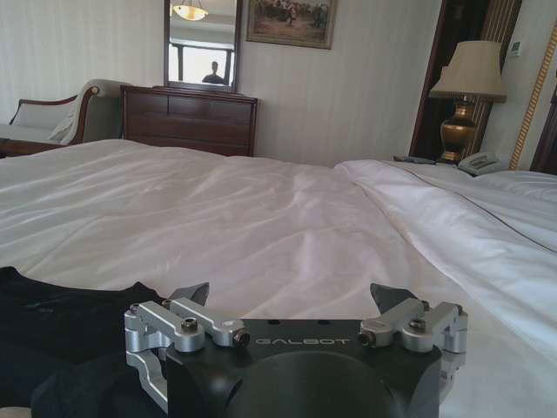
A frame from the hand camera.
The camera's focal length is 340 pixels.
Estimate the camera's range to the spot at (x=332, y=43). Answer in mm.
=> Roughly 3164 mm.
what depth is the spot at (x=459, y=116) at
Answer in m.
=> Roughly 2.129 m.
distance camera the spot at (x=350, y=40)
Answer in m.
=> Roughly 3.159 m.
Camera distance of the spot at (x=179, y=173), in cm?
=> Roughly 105.3 cm.
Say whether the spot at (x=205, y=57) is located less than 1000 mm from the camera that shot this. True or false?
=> False.
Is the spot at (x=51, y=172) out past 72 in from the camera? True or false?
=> False.
